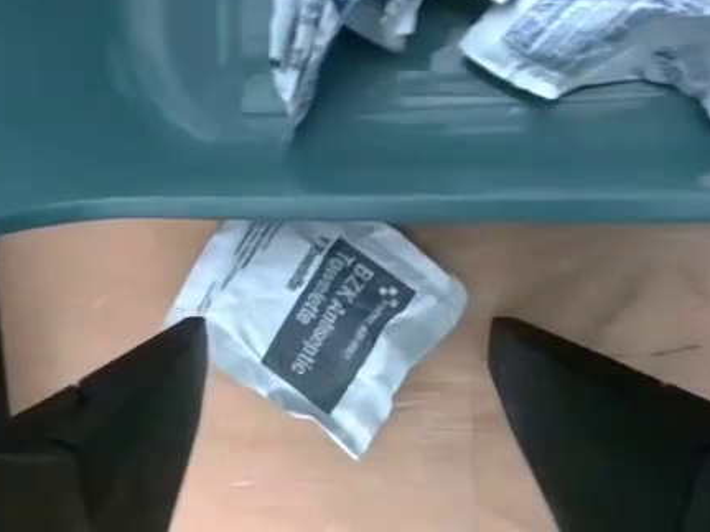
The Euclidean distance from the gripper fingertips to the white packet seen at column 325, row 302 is 0.8 cm.
